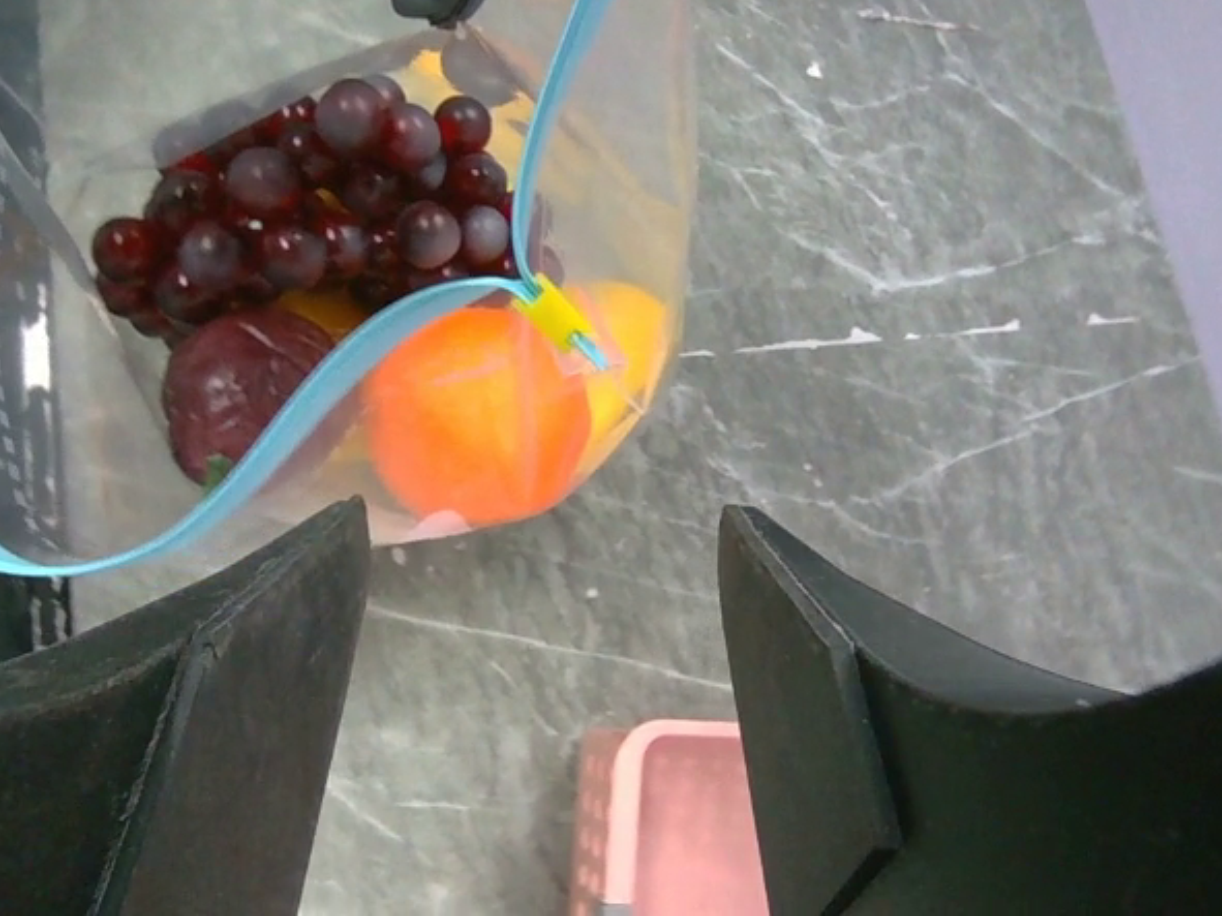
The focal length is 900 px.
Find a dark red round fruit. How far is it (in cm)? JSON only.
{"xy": [127, 245], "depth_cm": 25.5}
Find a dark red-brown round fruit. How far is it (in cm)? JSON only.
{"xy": [242, 362], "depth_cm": 24.6}
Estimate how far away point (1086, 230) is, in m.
0.618
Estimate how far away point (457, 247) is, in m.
0.254
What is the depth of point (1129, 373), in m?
0.598
